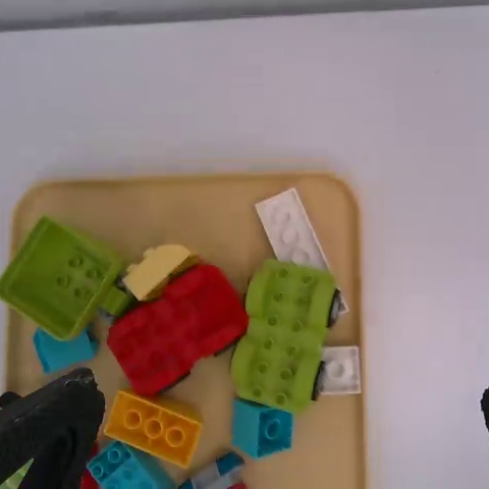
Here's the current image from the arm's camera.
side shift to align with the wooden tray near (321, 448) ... Right by 0.022 m
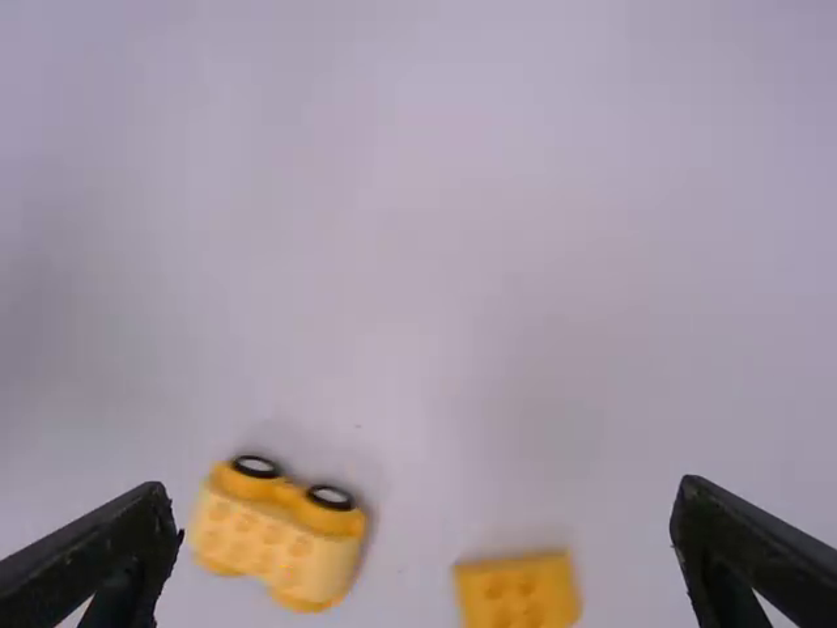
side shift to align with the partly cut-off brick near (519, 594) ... Right by 0.048 m
